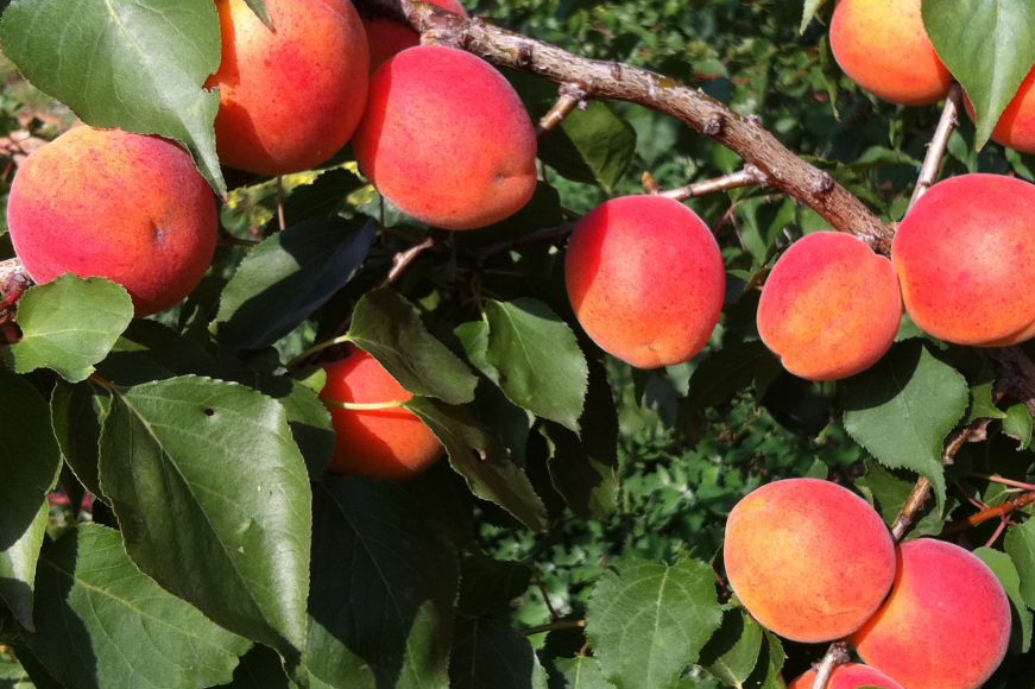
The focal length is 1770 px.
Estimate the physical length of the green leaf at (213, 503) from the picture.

6.9 cm

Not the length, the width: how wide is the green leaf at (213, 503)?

4.4 cm

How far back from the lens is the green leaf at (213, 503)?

39.8 cm

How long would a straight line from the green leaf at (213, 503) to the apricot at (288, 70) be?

10.2 cm

